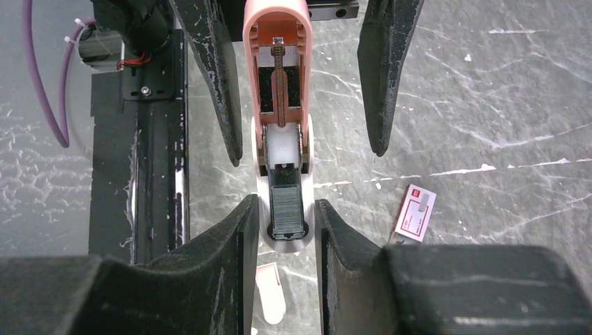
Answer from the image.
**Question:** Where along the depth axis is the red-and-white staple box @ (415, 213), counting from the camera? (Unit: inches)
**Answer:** 15.7 inches

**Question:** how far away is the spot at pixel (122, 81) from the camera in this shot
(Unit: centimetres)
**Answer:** 42.4 centimetres

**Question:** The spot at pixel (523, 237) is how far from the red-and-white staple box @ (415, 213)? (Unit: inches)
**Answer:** 6.3 inches

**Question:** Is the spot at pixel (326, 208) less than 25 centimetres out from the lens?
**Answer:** yep

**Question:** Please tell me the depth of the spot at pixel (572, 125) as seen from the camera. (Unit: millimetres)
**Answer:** 458 millimetres

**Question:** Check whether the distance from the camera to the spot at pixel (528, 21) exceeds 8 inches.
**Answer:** yep

